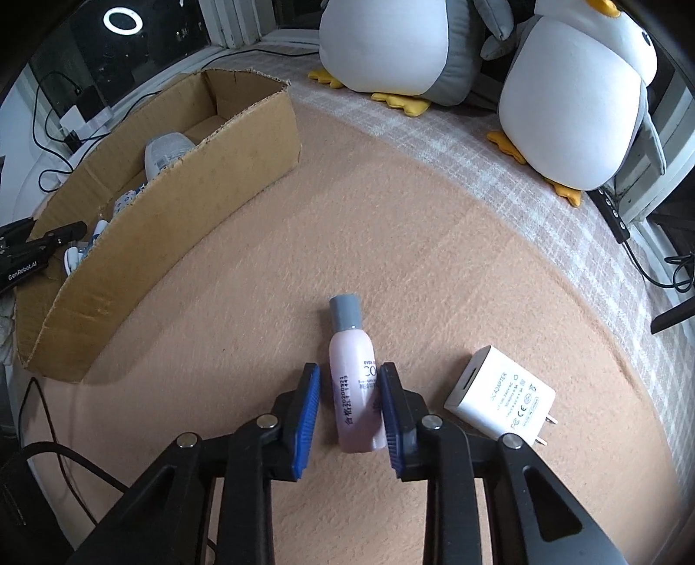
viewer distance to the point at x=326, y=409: 12.3 centimetres.
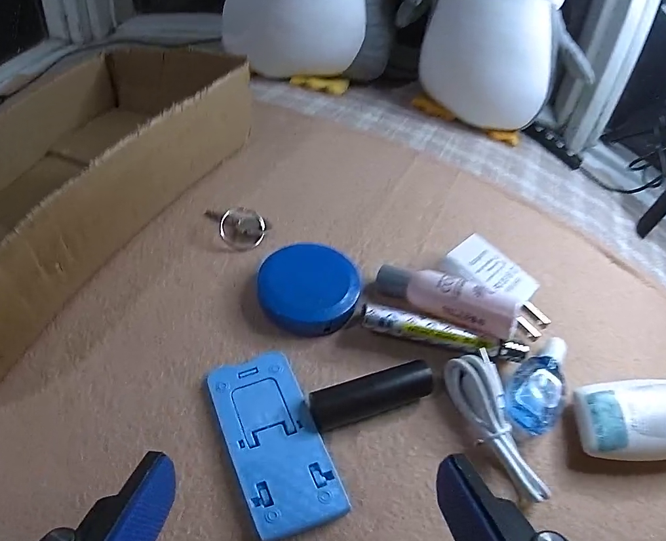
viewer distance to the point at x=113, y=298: 19.0 centimetres.
